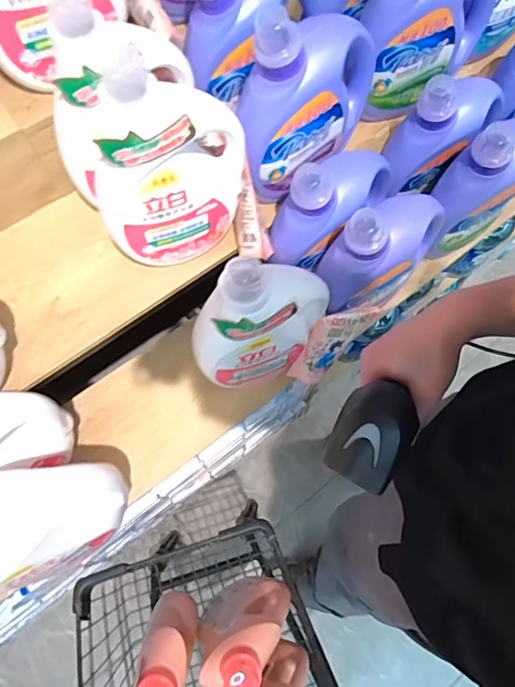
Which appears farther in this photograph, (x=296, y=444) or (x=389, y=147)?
(x=296, y=444)

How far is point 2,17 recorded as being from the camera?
1.892 ft

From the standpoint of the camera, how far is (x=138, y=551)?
1444 mm

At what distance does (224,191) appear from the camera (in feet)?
2.369

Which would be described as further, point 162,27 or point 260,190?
point 260,190

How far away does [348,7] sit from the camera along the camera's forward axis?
77.0 cm

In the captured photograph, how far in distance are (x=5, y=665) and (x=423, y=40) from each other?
1.823 meters

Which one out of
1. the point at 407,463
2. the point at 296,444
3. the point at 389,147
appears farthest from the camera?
the point at 296,444

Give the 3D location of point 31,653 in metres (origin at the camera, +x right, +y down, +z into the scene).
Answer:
(-0.654, 0.899, 1.405)

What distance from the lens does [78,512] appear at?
0.579 m

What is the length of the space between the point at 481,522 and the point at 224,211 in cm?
50.4

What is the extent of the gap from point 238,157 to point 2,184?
36.6 centimetres

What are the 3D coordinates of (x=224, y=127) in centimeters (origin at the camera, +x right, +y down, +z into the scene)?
(-4.0, -26.6, 59.6)

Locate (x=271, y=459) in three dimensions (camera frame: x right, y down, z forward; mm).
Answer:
(47, 378, 1575)

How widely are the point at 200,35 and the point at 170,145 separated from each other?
242 millimetres

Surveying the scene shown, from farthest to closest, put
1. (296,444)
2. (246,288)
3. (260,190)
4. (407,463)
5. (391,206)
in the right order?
(296,444) → (260,190) → (391,206) → (407,463) → (246,288)

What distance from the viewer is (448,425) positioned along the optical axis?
0.572m

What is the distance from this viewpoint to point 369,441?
44.3cm

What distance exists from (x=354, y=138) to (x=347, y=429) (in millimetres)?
614

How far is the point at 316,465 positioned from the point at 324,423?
0.142 meters

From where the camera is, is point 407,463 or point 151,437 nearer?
point 407,463

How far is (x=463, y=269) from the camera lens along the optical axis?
126.8 cm

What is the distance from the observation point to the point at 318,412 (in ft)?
5.196
